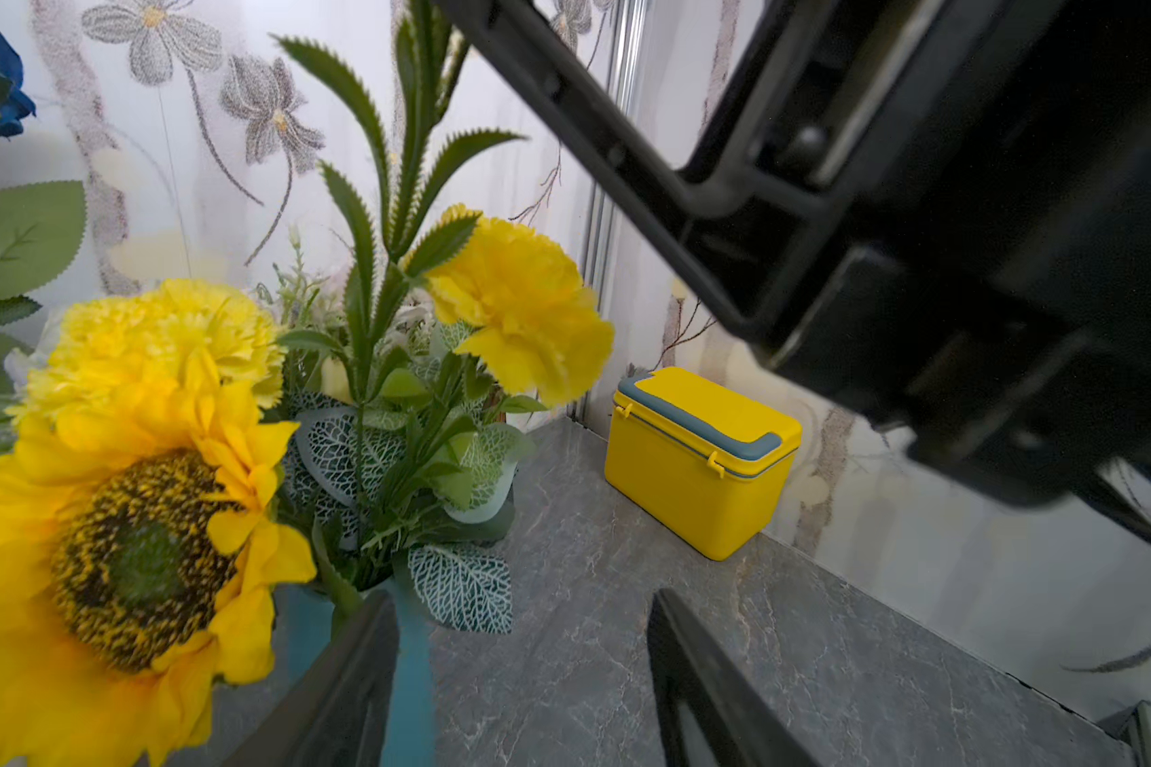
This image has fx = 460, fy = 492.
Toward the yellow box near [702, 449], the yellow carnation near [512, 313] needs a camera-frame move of 22.6 cm to the right, 11.8 cm down and 41.4 cm forward.
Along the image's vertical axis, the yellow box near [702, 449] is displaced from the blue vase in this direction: up.
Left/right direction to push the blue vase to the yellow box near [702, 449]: right.
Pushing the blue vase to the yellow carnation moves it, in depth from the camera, closer
